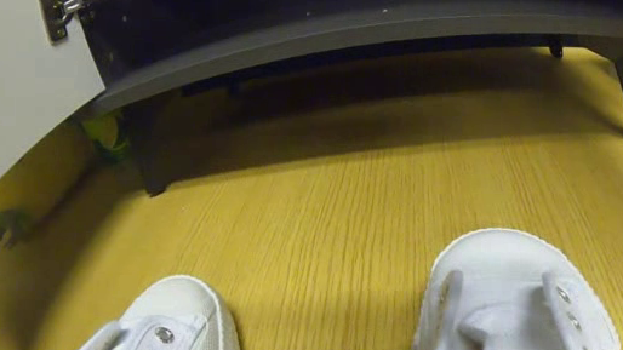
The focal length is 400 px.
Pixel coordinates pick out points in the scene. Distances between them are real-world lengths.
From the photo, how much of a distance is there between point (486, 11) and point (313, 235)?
0.707 ft

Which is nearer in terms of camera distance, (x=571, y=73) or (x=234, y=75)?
(x=571, y=73)

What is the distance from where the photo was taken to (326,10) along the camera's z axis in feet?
1.104

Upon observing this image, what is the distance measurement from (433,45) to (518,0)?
0.281 metres

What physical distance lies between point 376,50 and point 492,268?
0.489 m

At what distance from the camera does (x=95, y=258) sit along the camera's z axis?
330 mm

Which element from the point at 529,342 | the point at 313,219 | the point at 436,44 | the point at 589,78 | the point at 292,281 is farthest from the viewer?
the point at 436,44

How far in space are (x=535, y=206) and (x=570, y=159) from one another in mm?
74

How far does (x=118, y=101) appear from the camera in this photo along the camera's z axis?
29.5 centimetres

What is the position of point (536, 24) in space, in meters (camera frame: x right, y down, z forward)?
(0.138, -0.122, 0.209)

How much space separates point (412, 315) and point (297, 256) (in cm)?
9.2

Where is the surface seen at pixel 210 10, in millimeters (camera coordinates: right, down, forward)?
(-170, -281, 521)

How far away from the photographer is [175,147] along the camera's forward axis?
1.561 ft

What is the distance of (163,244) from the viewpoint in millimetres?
312

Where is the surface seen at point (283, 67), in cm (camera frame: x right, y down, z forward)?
(-5.3, -19.1, 58.9)

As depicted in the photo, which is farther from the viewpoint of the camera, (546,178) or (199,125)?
(199,125)

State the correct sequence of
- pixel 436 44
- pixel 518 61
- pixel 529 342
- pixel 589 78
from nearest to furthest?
pixel 529 342 → pixel 589 78 → pixel 518 61 → pixel 436 44

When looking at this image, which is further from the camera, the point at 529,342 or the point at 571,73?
the point at 571,73

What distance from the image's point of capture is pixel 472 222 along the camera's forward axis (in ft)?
0.754

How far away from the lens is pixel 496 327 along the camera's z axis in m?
0.109

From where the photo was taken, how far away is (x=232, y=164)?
387 millimetres

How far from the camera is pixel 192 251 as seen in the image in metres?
0.291

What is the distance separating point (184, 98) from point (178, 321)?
22.40 inches
